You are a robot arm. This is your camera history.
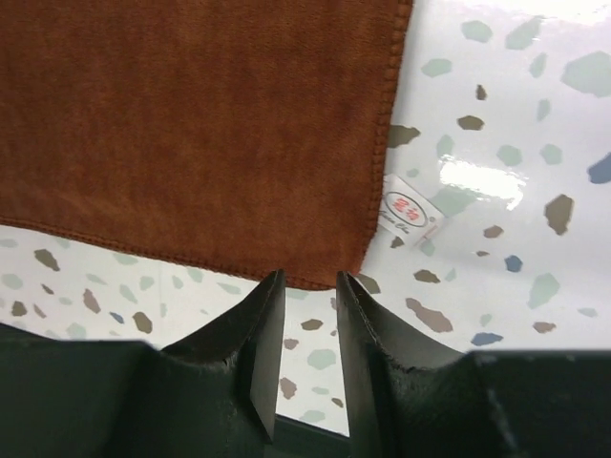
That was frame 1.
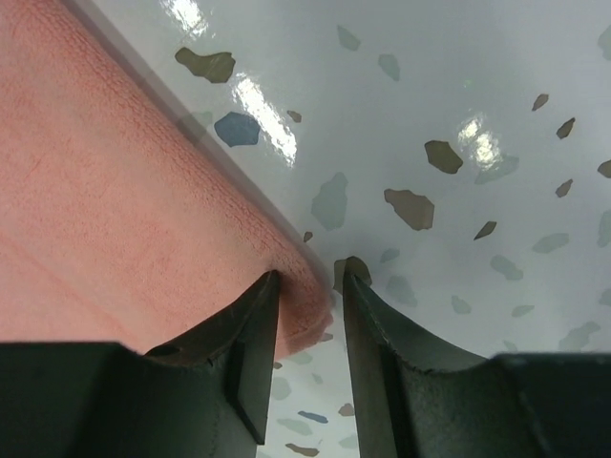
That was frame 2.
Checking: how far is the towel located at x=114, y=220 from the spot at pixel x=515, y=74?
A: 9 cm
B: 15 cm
B
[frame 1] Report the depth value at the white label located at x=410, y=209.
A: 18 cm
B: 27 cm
A
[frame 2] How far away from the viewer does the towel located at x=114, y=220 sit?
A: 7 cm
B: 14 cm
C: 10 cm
B
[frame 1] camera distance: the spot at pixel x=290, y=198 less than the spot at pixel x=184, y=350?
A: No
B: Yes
A
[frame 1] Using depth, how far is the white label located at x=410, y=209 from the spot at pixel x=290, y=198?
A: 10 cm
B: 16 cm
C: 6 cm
C
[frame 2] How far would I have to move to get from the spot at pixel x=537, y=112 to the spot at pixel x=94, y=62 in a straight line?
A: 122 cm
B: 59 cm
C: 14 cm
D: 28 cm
C
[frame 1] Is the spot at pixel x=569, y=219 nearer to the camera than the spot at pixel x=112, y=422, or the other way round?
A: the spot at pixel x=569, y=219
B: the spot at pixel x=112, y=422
B
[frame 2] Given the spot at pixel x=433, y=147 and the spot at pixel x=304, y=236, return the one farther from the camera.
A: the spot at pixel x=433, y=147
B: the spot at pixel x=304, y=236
B
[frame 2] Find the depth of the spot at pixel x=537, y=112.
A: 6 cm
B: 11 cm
B
